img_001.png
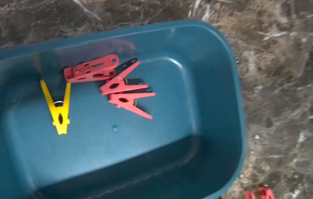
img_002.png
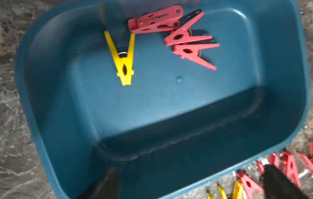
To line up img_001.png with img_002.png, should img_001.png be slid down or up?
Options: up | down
up
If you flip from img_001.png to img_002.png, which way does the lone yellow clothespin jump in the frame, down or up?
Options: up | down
up
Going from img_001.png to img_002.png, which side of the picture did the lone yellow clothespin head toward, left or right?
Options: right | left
right
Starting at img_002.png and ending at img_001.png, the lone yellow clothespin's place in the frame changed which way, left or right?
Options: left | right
left
